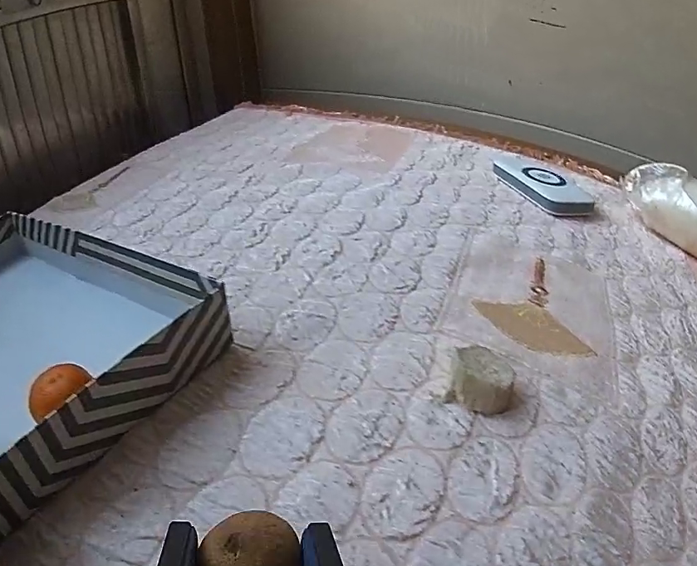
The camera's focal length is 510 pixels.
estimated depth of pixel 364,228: 37 cm
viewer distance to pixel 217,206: 39 cm
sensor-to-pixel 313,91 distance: 83 cm
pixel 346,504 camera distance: 18 cm
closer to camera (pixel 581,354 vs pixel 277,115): pixel 581,354
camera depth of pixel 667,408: 23 cm
